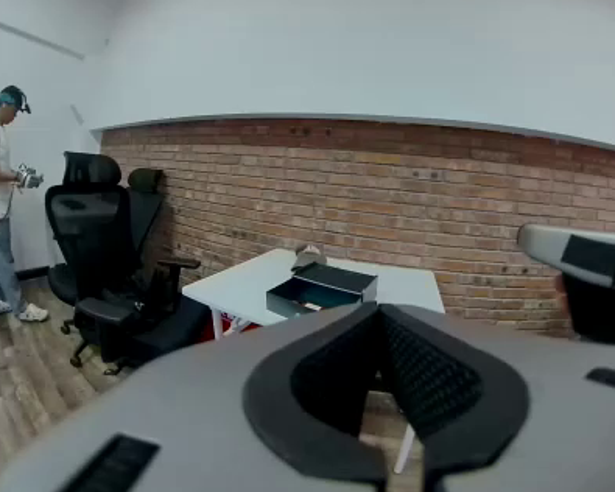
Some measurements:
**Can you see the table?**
yes

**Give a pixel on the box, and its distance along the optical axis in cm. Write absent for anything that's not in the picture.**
321,290, 74.3 cm

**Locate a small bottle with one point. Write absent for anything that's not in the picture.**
absent

